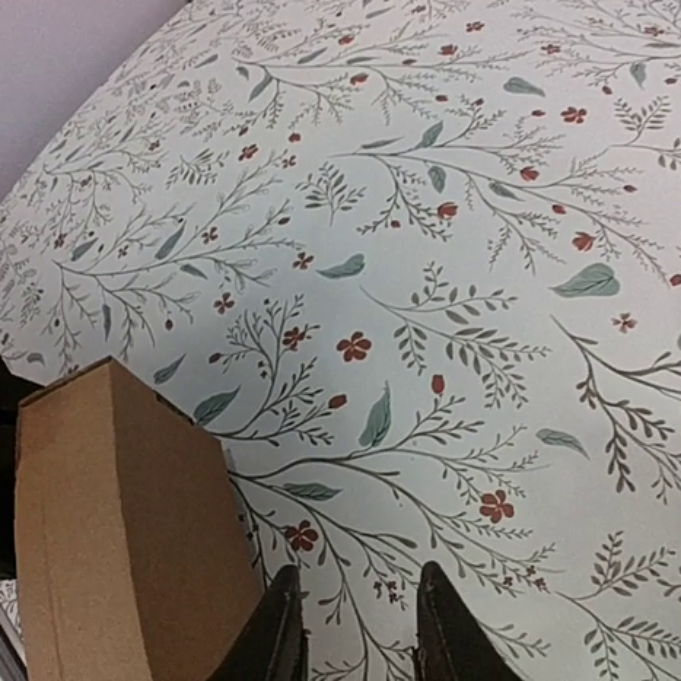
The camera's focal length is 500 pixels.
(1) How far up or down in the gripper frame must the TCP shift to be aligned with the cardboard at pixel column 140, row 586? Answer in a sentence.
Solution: For the arm to point straight at the cardboard at pixel column 140, row 586, its up/down shift in the gripper frame is 31 mm down.
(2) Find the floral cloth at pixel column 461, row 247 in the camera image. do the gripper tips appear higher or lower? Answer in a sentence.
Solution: In the camera image, the gripper tips appear lower than the floral cloth at pixel column 461, row 247.
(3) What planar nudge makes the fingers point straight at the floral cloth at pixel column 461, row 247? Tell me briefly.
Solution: Approximately 58 mm to the right and 19 mm up.
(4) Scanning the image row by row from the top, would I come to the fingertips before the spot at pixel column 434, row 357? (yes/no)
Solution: No.
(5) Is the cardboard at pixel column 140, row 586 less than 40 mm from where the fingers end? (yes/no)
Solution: No.
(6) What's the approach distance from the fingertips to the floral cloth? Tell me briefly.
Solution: Roughly 187 mm.
